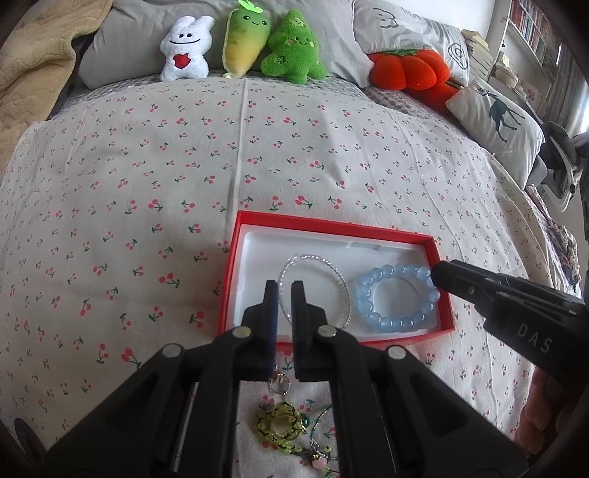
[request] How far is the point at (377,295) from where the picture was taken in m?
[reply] Approx. 0.164 m
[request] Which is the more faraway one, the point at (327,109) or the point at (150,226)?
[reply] The point at (327,109)
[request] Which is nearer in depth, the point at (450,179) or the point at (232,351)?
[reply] The point at (232,351)
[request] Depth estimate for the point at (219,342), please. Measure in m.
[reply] Approx. 0.072 m
